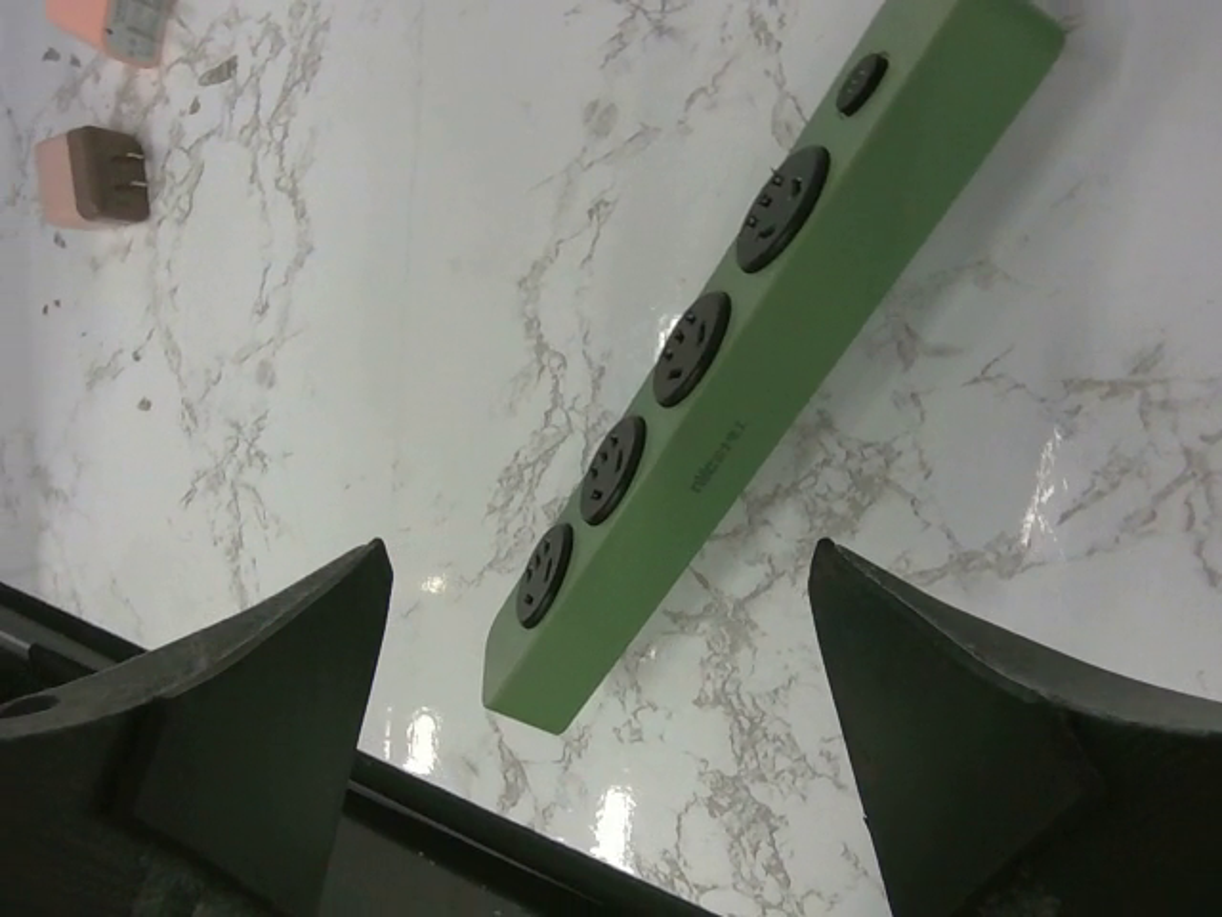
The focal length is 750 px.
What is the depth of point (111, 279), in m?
0.382
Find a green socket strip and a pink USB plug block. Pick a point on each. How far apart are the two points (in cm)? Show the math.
Green socket strip: at (940, 75), depth: about 16.7 cm
Pink USB plug block: at (90, 167), depth: about 33.9 cm
Offset in the image plane: about 31.6 cm
Depth offset = 33.9 - 16.7 = 17.2 cm
Distance = sqrt(offset in the image plane^2 + depth offset^2) = sqrt(31.6^2 + 17.2^2) = 36.0 cm
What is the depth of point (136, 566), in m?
0.408
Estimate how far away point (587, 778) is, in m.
0.297
